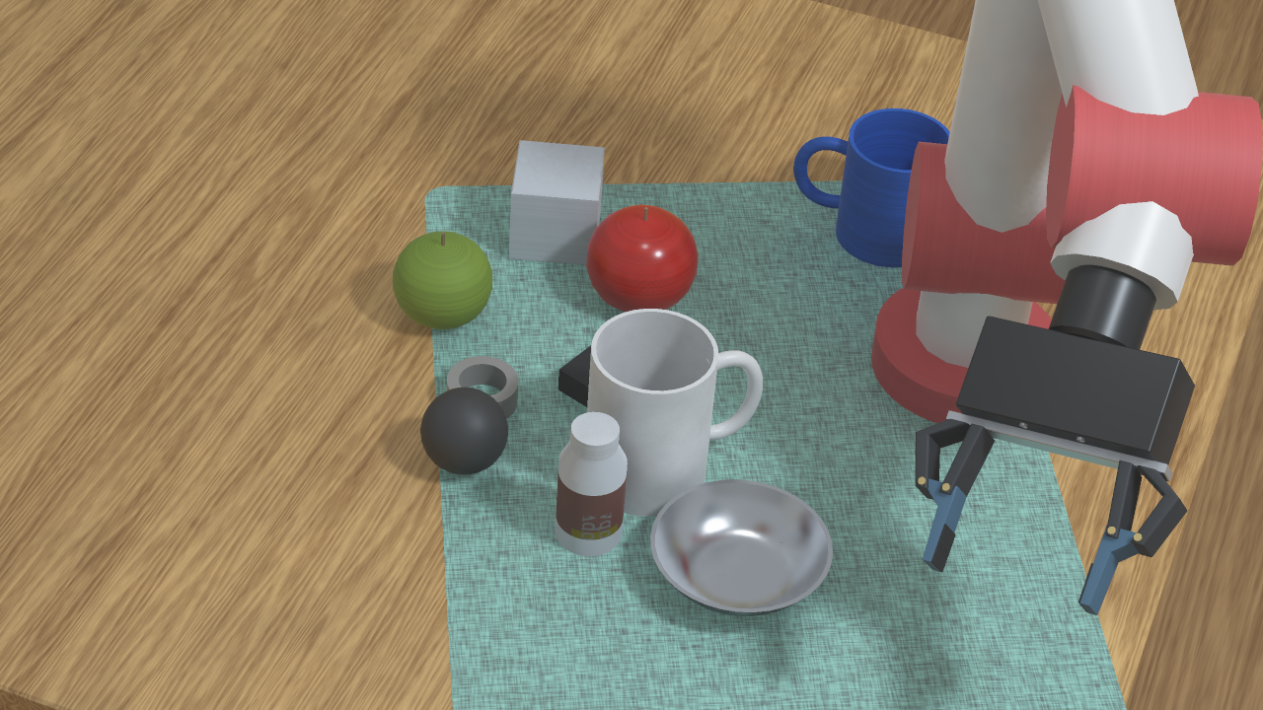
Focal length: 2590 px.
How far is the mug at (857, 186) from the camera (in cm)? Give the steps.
Real span ~ 10.1 cm
Opposite edges: (837, 240), (887, 109)
Span in the image = sqrt((887 - 837)**2 + (240 - 109)**2) = 140 px
Depth = focal length * real span / span in the image = 2590 * 10.1 / 140 = 186.8 cm
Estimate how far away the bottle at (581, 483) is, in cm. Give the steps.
Real span ~ 4.2 cm
Opposite edges: (557, 482), (625, 486)
Span in the image = sqrt((625 - 557)**2 + (486 - 482)**2) = 68 px
Depth = focal length * real span / span in the image = 2590 * 4.2 / 68 = 160.0 cm
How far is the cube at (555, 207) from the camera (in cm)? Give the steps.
Real span ~ 8.4 cm
Opposite edges: (551, 261), (560, 144)
Span in the image = sqrt((560 - 551)**2 + (261 - 144)**2) = 117 px
Depth = focal length * real span / span in the image = 2590 * 8.4 / 117 = 185.9 cm
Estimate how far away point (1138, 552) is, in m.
1.42
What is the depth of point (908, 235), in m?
1.71
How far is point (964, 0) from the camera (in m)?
3.58
